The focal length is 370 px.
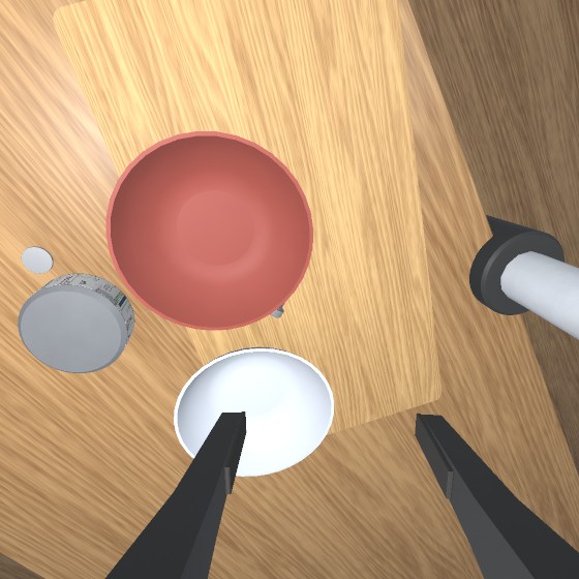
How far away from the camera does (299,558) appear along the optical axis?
0.517m

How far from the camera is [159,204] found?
299 millimetres

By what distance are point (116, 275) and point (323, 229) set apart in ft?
0.629

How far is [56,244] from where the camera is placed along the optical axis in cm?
31.1

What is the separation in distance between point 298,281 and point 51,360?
22.2cm

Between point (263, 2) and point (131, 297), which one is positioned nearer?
point (263, 2)

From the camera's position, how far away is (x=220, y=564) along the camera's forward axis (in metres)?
0.497

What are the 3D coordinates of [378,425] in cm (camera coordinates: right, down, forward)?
(10.8, 16.5, 44.3)

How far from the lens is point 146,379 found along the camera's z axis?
1.225 feet

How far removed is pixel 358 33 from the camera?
283mm

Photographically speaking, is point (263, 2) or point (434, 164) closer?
point (263, 2)

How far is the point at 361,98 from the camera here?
301 mm

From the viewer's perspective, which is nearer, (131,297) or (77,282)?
(77,282)

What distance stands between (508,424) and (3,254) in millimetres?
587

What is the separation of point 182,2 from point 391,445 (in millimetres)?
490

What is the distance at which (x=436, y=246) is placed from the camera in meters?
0.364

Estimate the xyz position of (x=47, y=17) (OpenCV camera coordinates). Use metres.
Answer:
(-0.168, -0.189, 0.254)
